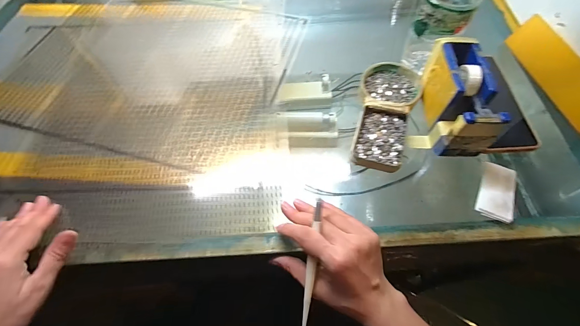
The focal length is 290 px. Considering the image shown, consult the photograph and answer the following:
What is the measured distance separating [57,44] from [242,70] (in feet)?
1.170

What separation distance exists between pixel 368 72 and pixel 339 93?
0.752 feet

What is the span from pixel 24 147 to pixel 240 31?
370 mm

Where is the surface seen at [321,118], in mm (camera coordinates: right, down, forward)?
(58, -84, 535)

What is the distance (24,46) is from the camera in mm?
516

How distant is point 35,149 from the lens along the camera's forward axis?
0.397 metres

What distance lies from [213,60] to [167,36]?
0.372ft

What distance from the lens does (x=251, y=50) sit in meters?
0.481

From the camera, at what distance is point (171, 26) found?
52.2 centimetres

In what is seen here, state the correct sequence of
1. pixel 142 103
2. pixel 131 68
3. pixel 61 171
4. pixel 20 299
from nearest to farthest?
pixel 20 299 → pixel 61 171 → pixel 142 103 → pixel 131 68

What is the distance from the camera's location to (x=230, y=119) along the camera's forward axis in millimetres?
406

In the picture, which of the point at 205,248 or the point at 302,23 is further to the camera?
the point at 302,23

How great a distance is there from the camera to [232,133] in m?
0.393

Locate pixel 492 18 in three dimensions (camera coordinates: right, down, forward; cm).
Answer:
(38.1, -27.3, 53.7)

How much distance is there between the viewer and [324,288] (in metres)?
0.288

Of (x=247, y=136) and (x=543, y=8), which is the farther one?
(x=543, y=8)

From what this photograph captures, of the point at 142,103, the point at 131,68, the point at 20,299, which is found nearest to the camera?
the point at 20,299

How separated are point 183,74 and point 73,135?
17.9 cm

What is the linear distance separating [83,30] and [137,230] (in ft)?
1.406

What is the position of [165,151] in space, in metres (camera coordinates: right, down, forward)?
(-0.168, -0.015, 0.385)

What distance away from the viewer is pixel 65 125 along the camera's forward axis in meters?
0.415

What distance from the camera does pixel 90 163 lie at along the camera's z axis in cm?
38.1

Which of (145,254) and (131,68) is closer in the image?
(145,254)
